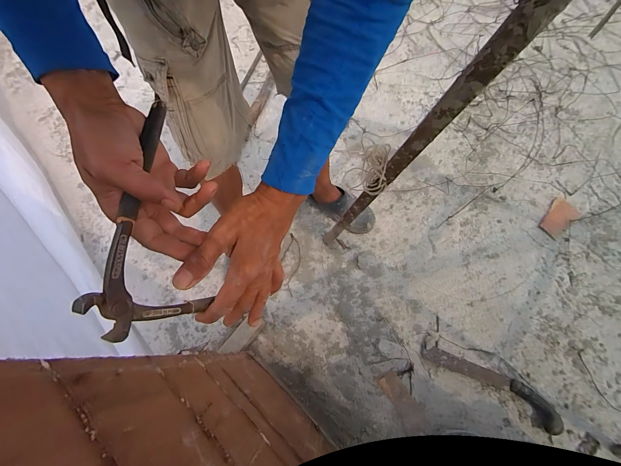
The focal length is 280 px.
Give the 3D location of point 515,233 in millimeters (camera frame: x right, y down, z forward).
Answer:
(678, 1, 935)

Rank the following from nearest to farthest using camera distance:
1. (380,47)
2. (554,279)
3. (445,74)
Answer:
(380,47) < (554,279) < (445,74)

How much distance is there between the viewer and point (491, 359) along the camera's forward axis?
807 mm

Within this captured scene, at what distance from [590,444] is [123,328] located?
1.105 metres

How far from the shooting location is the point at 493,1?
1.321 meters

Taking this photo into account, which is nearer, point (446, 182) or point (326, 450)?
point (326, 450)

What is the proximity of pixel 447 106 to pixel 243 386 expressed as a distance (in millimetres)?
555

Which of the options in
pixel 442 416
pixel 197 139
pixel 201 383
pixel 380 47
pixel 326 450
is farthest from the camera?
pixel 442 416

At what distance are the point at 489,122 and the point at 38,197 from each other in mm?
1651

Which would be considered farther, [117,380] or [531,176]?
[531,176]

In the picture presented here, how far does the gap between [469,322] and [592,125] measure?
91.7 cm

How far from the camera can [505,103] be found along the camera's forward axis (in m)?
1.118

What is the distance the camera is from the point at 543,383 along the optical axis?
30.94 inches

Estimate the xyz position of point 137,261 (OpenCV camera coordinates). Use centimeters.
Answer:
(-59.0, 9.7, 96.4)

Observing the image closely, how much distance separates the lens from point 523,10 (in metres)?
0.245

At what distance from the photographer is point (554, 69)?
1.167 meters

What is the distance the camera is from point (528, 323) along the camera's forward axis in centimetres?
83.4

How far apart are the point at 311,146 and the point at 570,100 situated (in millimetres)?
1367

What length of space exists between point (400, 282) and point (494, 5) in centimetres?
139.8

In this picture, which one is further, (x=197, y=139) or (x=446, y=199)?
(x=446, y=199)

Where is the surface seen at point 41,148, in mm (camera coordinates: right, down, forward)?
(-1092, -341, 1145)

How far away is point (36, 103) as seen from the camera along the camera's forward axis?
47.75 inches

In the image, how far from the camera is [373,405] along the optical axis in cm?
77.5
